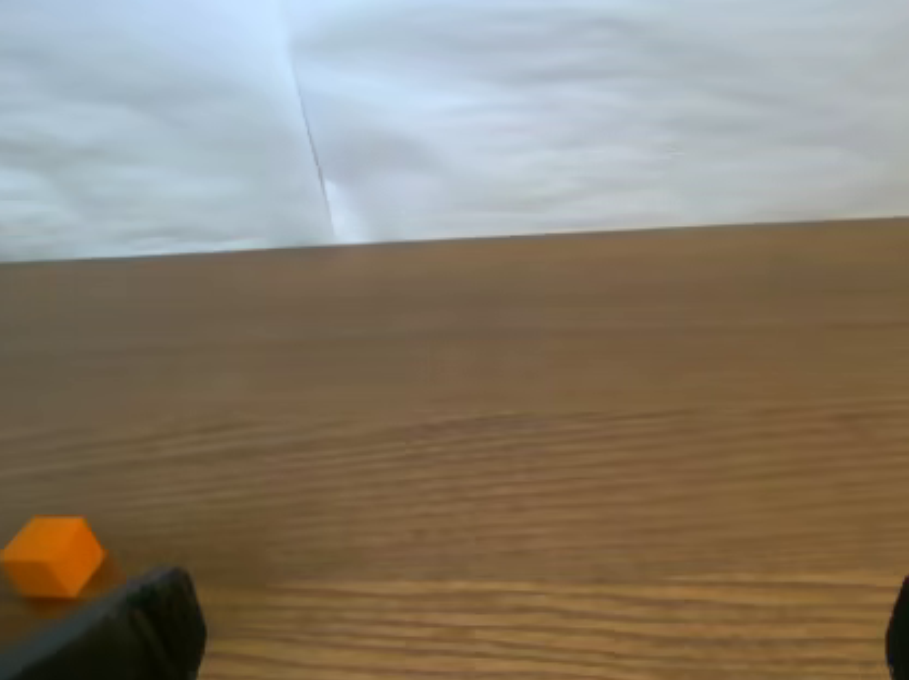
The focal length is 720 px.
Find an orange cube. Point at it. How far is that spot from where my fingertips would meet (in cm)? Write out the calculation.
Where the fingertips would meet: pixel (544, 610), depth ≈ 9.9 cm
Orange cube: pixel (53, 556), depth ≈ 32.2 cm
Forward = object depth − fingertip depth = 32.2 − 9.9 = 22.3 cm
Right of the fingertips ≈ -22.2 cm
Down from the fingertips ≈ 4.5 cm
Straight-line distance = √(forward² + right² + down²) = √(22.3² + (-22.2)² + 4.5²) = 31.8 cm
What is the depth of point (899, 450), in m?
0.37
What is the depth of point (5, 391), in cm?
48.5
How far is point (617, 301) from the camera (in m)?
0.52
